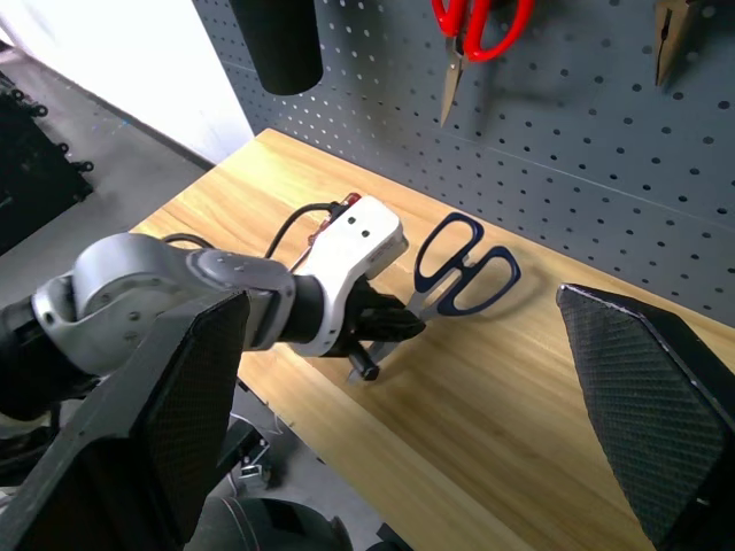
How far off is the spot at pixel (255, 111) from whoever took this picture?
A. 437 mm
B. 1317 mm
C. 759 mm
C
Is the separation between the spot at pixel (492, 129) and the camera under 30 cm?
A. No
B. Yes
A
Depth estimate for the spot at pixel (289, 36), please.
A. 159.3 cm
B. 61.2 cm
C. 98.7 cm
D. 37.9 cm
D
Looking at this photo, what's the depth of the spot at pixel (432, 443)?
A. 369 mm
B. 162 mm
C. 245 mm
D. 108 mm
A
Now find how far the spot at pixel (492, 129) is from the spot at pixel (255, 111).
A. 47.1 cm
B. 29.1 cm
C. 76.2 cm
A
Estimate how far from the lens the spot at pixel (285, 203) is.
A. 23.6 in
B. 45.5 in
A
